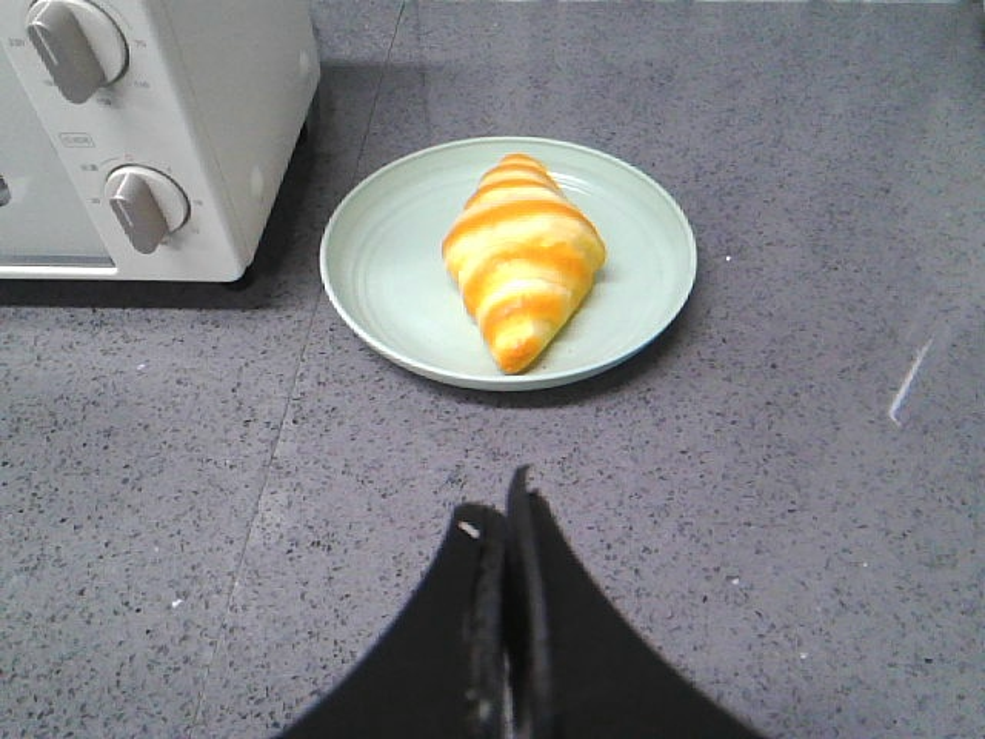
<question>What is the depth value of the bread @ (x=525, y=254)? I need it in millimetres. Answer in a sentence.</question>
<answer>The z-distance from the camera to the bread @ (x=525, y=254) is 367 mm.</answer>
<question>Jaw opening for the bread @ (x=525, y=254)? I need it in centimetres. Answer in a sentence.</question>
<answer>Edge to edge, the bread @ (x=525, y=254) spans 7.4 cm.</answer>
